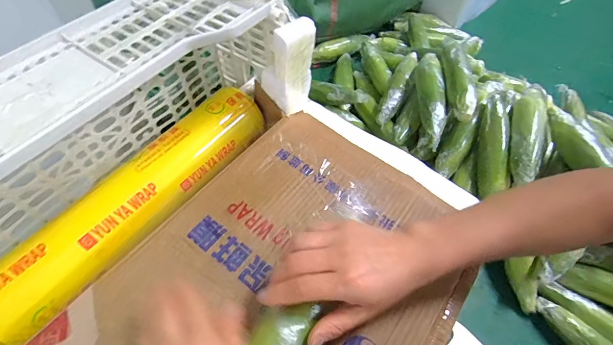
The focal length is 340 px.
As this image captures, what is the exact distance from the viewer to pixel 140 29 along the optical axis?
389mm

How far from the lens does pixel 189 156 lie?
0.47 m

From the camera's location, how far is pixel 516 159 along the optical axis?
63.2cm

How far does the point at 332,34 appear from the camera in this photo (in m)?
0.98

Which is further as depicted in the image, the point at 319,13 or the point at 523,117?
the point at 319,13

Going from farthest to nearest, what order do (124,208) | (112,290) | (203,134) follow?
1. (203,134)
2. (124,208)
3. (112,290)

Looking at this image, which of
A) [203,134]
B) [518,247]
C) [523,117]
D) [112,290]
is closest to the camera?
[518,247]

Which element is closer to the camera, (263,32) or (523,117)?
(263,32)

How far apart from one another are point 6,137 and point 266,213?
25.3 centimetres

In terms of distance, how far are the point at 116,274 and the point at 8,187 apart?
6.69 inches

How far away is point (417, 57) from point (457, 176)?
35.5 cm

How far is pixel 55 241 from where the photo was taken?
379 mm

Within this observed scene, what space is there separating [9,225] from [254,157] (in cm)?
29.8

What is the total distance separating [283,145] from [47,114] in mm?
256

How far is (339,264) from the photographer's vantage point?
276 millimetres

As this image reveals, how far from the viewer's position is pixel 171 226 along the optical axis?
0.39 meters

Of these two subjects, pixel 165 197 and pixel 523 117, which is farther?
pixel 523 117

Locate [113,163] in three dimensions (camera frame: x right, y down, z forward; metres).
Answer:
(-0.283, -0.013, 0.490)

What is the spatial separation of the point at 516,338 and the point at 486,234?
427 millimetres

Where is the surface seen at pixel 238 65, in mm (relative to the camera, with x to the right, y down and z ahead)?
(-109, -172, 539)

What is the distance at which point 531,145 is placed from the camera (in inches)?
24.60

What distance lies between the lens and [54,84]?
0.33 meters

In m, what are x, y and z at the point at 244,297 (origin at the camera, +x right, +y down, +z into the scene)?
(-0.064, 0.131, 0.351)
